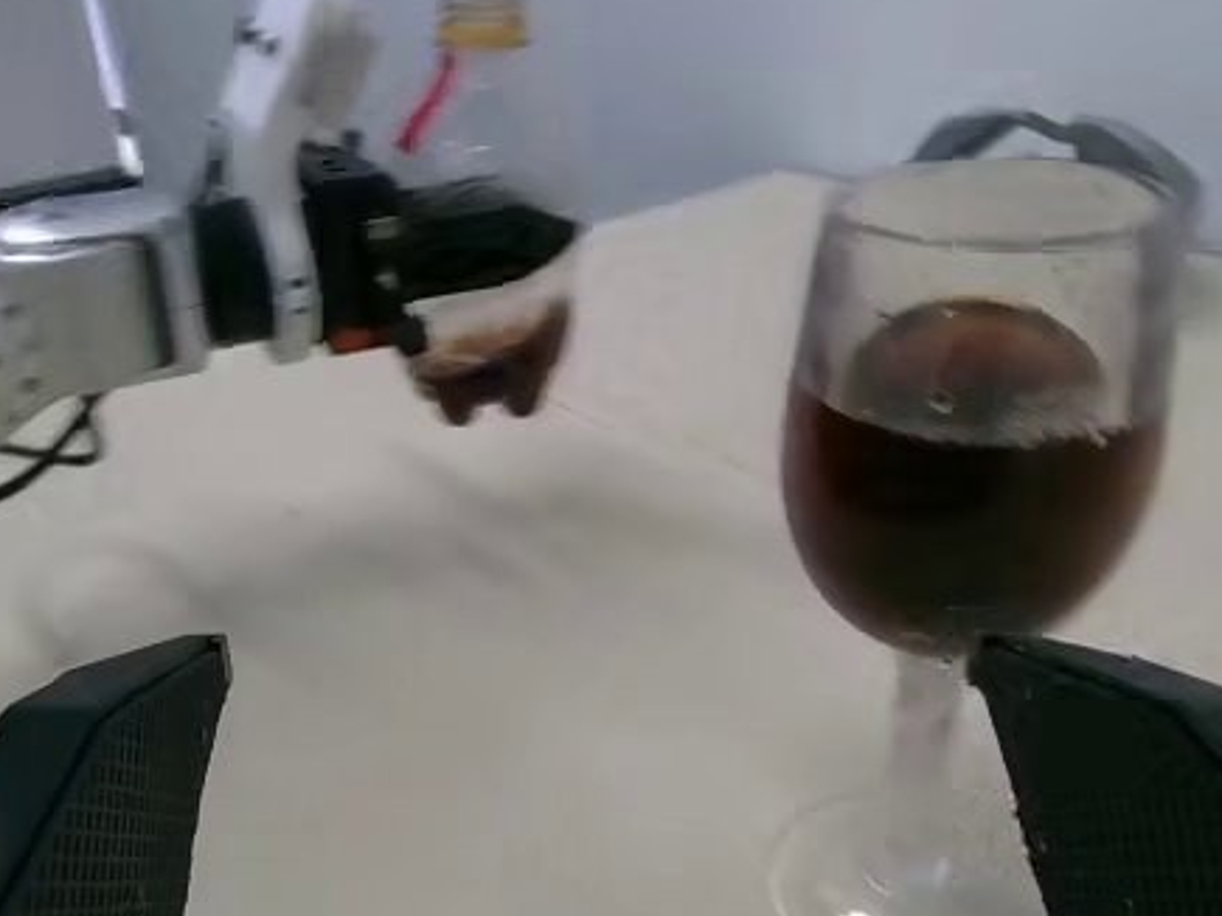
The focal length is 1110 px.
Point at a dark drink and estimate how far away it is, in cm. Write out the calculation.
Pixel: (962, 495)
Edge pixels: (846, 369), (1086, 593)
Apparent span = sqrt((1086 - 846)^2 + (593 - 369)^2) = 328 px
Real span: about 5.9 cm
Distance from the camera = focal length * real span / apparent span = 1110 * 5.9 / 328 = 20.0 cm
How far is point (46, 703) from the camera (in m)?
0.079
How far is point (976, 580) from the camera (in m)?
0.191
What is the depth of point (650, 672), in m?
0.362
